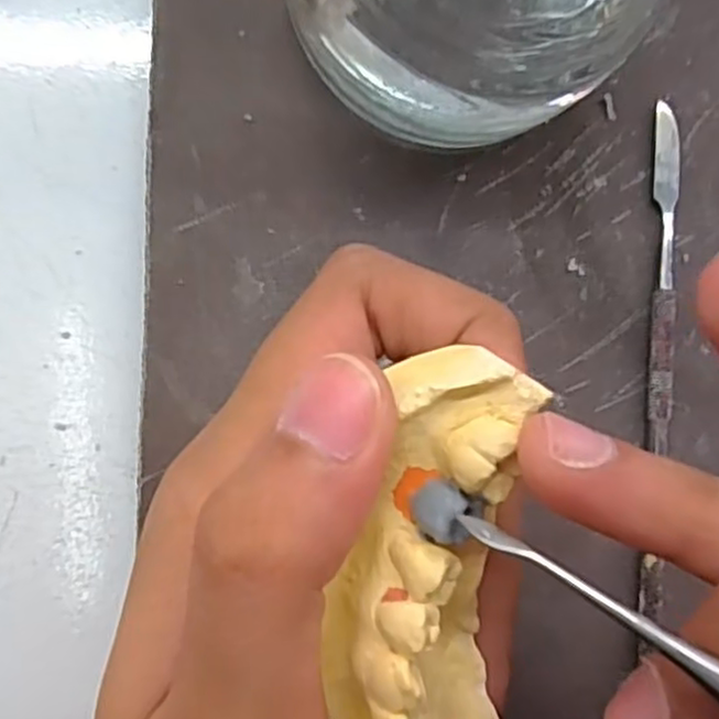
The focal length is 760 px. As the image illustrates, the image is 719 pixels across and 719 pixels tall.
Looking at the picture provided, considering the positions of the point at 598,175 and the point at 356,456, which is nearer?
the point at 356,456

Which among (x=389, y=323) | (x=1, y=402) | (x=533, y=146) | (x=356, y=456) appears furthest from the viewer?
(x=533, y=146)

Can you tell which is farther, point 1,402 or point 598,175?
point 598,175

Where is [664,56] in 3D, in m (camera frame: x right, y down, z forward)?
(0.074, -0.073, 0.189)

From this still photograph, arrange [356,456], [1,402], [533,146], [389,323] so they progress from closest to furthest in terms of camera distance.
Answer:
1. [356,456]
2. [389,323]
3. [1,402]
4. [533,146]

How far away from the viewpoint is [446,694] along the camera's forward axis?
0.112 meters

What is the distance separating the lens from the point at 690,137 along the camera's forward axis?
190mm

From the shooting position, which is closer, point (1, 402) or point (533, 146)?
point (1, 402)

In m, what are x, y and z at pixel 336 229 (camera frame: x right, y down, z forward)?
(-0.005, -0.029, 0.174)

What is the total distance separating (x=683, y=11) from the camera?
0.190 m

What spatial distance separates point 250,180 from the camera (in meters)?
0.170

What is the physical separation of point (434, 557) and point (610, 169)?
12.3 centimetres

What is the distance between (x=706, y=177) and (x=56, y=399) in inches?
6.40

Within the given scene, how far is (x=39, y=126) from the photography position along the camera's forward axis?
0.542 feet

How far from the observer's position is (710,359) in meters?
0.189

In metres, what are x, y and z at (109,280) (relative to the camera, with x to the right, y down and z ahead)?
(-0.055, -0.017, 0.168)

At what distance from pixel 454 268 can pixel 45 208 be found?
0.092 m

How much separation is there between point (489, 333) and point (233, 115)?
85 millimetres

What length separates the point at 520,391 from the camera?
10.0 cm

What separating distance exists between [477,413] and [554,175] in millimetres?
102

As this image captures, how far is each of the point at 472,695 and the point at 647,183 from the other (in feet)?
0.423

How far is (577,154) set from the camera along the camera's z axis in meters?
0.184

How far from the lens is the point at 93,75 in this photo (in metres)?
0.167
